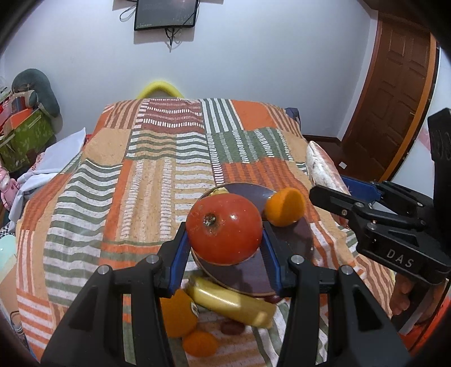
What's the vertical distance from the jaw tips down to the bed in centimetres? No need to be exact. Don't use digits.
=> Eleven centimetres.
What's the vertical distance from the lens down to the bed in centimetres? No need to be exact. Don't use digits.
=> Twenty-two centimetres.
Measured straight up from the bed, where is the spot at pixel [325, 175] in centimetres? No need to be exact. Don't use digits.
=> Fifteen centimetres.
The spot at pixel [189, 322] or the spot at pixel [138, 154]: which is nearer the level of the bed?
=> The spot at pixel [138, 154].
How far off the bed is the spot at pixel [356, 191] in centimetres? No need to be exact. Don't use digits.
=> Fifteen centimetres.
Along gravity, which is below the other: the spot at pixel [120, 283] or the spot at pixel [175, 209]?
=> The spot at pixel [175, 209].
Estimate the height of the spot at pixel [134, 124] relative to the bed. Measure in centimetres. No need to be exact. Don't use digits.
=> Two centimetres.
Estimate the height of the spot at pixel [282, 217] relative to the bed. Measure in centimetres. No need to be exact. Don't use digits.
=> Four centimetres.
